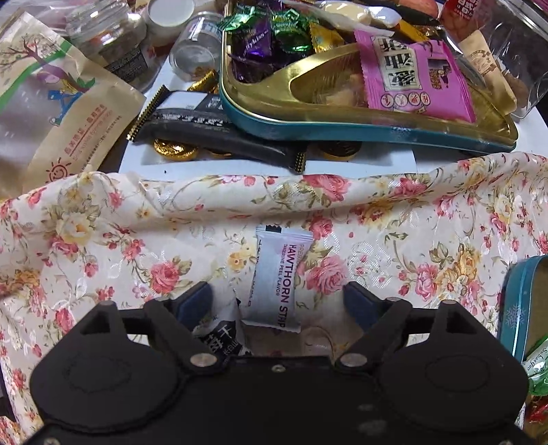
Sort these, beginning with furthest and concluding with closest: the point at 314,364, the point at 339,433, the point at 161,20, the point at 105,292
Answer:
the point at 161,20
the point at 105,292
the point at 314,364
the point at 339,433

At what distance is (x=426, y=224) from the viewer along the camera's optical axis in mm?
177

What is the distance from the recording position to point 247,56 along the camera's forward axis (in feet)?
0.46

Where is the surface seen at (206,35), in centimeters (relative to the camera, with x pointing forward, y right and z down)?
(18.2, -6.8, -17.6)

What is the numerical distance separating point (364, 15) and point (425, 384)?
0.754ft

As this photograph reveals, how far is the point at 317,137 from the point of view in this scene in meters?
0.15

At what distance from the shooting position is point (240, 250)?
16.9 cm

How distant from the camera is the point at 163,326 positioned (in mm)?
70

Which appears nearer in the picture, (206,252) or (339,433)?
(339,433)

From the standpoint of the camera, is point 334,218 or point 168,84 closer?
point 334,218

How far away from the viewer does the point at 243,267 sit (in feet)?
0.54

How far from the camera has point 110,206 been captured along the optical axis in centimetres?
13.8

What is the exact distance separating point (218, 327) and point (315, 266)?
74 millimetres

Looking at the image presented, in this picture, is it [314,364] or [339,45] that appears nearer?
[314,364]

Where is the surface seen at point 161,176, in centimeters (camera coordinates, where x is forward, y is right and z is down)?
(16.5, -8.4, -3.4)

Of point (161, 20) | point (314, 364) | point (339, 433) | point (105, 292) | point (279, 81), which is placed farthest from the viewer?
point (161, 20)

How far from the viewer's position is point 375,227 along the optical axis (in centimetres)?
17.6

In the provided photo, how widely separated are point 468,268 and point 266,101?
19.5 centimetres

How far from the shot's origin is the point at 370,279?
16.3 cm

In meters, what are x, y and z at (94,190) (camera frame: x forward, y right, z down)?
(0.135, -0.122, -0.023)

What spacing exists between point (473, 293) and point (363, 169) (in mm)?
136

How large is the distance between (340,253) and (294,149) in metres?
0.08
